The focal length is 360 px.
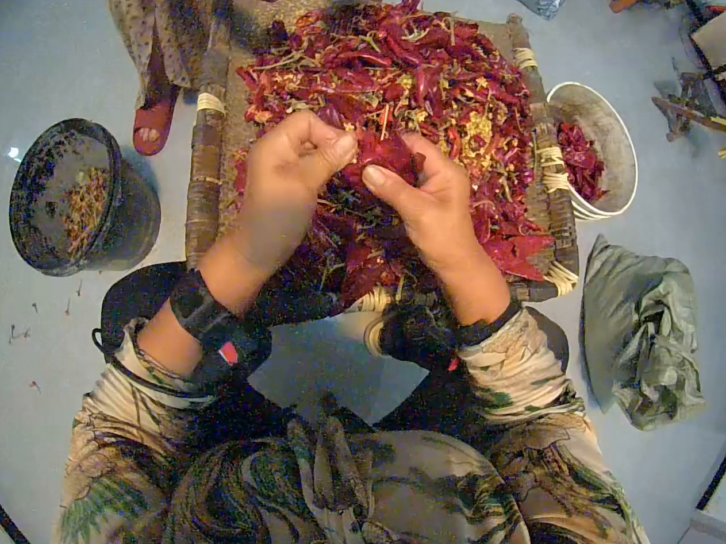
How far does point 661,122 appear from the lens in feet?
3.44

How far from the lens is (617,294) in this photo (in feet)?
2.65

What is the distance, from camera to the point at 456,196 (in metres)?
0.26

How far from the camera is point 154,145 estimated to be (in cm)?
68.9

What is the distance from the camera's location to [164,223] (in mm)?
722

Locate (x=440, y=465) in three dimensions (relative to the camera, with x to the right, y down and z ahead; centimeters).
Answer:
(5.5, 15.0, 24.0)

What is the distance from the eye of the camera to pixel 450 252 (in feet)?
0.90

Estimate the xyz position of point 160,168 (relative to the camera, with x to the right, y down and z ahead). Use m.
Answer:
(-0.482, -0.236, 0.707)

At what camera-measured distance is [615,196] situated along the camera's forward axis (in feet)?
2.06

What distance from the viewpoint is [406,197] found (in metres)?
0.27

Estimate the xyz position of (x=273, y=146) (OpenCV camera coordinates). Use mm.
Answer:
(-66, -88, 236)

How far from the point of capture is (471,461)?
0.25 meters
